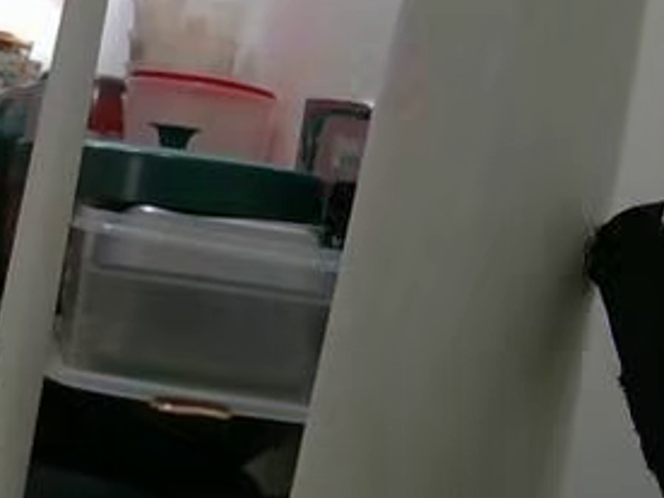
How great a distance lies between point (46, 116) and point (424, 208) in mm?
408

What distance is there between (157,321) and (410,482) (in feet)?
2.419

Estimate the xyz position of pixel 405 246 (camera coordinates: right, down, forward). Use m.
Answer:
(0.007, 0.000, 0.105)

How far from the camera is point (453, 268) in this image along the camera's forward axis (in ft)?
0.340

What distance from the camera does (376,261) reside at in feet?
0.347

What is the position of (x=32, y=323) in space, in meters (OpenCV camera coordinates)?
(-0.171, 0.043, 0.544)

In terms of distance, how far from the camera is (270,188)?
2.914ft

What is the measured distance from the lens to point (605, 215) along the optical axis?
113 mm

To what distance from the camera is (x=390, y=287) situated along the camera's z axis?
105 millimetres

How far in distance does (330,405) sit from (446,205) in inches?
0.97

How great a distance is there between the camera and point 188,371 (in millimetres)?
836

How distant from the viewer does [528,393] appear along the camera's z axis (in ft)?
0.352

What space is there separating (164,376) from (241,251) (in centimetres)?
12.5

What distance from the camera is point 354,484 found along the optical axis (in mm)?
105

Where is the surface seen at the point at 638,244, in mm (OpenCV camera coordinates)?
(29, -1, 100)

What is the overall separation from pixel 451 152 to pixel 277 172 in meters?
0.793

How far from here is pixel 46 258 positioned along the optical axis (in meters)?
0.506
